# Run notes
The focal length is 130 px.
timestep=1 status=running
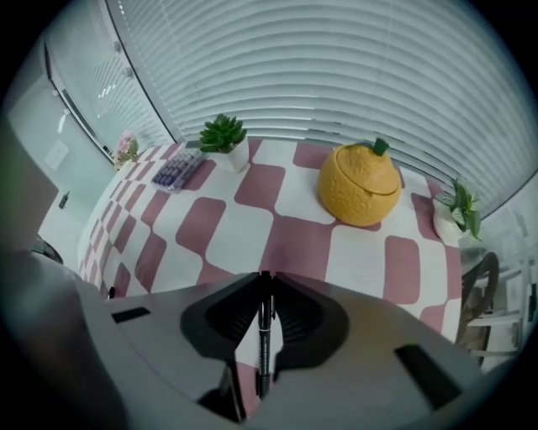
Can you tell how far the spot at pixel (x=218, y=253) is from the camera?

14.9cm from the camera.

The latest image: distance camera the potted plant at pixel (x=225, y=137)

Roughly 16.6cm.

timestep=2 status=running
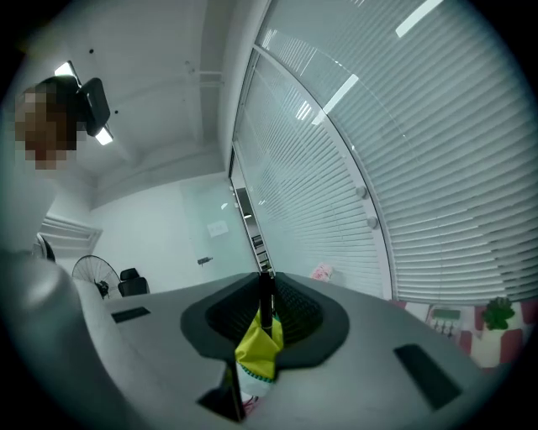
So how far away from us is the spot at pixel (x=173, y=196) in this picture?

Roughly 190.3cm from the viewpoint.

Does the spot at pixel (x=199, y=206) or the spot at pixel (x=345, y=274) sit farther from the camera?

The spot at pixel (x=199, y=206) is more distant.

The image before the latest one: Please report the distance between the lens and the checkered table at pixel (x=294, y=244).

Maybe 14.1cm.

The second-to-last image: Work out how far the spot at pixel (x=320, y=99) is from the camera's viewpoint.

It's about 16.6cm away.

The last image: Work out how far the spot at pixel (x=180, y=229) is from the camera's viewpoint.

It's about 182.2cm away.

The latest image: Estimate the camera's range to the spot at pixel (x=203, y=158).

Approximately 225.6cm.

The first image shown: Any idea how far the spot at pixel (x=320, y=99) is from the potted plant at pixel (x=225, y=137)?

Estimated: 17.4cm.

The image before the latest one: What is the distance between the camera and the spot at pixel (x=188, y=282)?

I'd estimate 13.6cm.

